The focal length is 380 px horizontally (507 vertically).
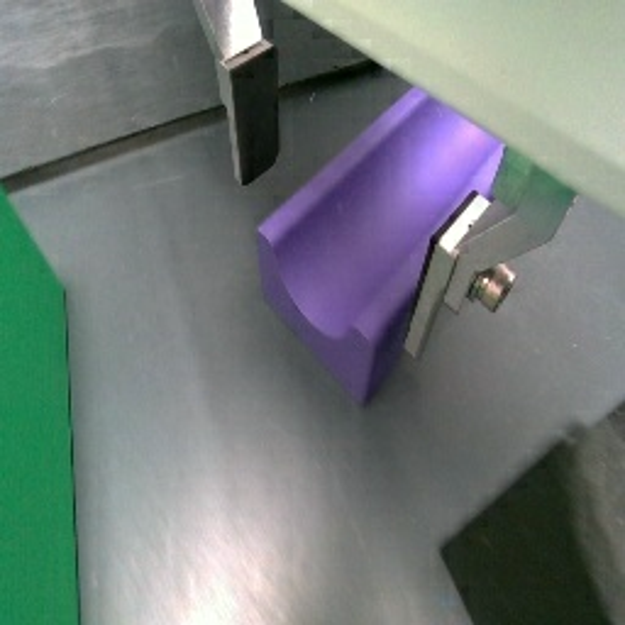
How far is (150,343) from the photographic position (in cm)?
16.6

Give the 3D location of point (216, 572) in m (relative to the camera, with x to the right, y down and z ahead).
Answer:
(-0.030, 0.064, 0.127)

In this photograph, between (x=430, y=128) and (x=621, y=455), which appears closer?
(x=621, y=455)

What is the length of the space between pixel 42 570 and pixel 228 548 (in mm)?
54

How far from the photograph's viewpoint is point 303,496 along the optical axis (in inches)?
5.43

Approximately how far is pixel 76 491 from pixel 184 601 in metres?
0.05

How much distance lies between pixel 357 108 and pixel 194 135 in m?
0.10

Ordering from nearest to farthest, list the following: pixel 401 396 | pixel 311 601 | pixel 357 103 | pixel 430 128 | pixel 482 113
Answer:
pixel 482 113, pixel 311 601, pixel 401 396, pixel 430 128, pixel 357 103

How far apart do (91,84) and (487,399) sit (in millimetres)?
233

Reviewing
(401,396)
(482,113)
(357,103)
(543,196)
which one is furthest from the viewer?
(357,103)

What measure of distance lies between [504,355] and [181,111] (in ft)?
0.65

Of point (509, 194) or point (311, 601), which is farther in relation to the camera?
point (311, 601)

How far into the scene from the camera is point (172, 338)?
0.549 ft

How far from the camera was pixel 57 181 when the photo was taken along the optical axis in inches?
8.37

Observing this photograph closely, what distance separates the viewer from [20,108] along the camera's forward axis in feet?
0.66

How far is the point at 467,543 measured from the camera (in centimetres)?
12.4

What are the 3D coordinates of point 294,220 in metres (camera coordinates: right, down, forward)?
(-0.004, -0.028, 0.151)

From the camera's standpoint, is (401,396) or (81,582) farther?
(401,396)

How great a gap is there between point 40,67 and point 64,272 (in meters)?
0.09

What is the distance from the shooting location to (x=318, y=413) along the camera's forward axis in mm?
152

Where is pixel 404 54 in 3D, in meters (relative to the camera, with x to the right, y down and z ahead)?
(0.019, -0.037, 0.071)

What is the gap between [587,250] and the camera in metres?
0.19

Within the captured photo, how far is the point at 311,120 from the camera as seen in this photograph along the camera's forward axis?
0.24 m
